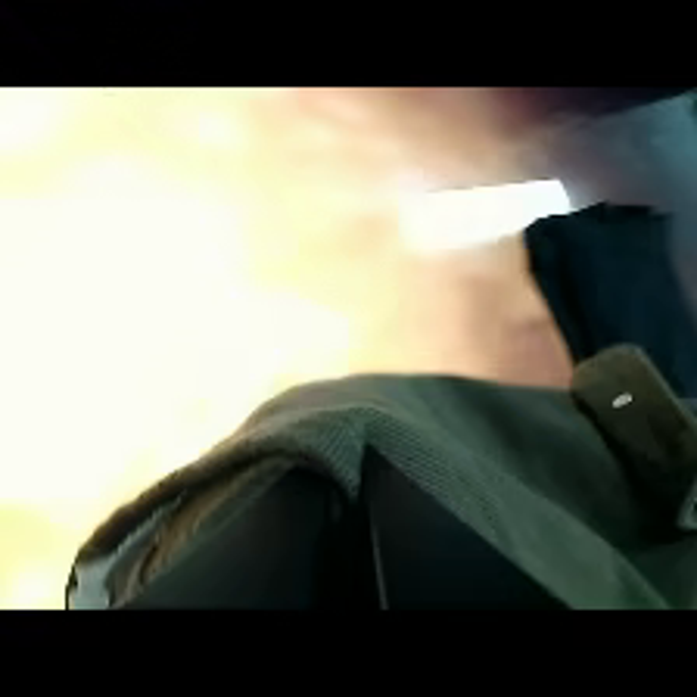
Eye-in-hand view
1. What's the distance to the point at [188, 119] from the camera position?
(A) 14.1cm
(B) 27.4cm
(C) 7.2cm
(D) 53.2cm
(D) 53.2cm
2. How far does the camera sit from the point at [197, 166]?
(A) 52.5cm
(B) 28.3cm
(A) 52.5cm
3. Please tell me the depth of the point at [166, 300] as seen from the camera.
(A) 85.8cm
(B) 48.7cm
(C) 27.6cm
(B) 48.7cm
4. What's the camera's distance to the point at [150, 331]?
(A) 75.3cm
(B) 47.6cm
(B) 47.6cm
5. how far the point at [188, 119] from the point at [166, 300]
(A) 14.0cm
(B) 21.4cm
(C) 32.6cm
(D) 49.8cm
(A) 14.0cm
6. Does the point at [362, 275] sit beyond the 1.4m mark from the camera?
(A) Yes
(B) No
(B) No
